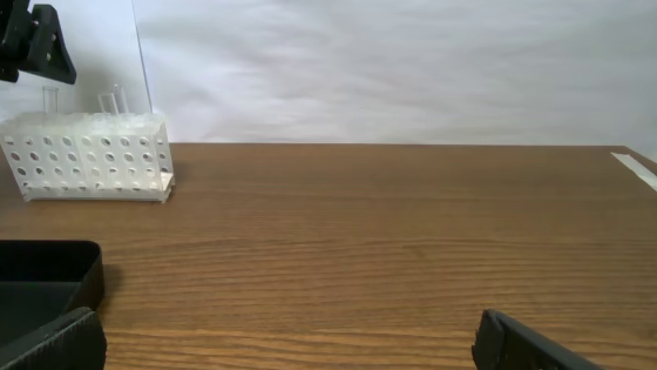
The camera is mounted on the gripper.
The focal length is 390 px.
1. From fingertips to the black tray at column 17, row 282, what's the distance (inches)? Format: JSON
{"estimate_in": 13.9}
